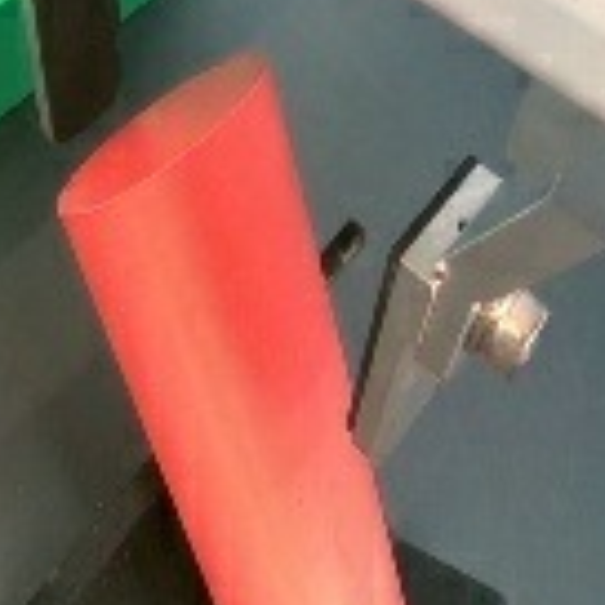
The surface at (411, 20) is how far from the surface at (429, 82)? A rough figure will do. Close to 3cm.
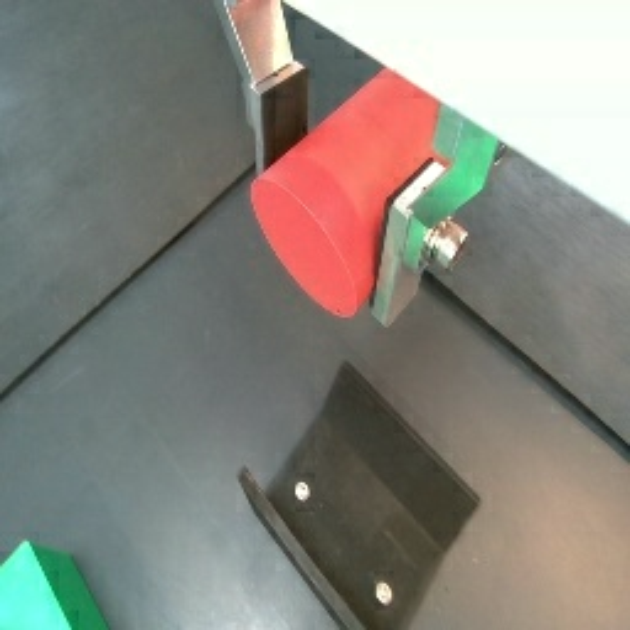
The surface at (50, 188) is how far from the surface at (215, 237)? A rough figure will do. Close to 15cm.
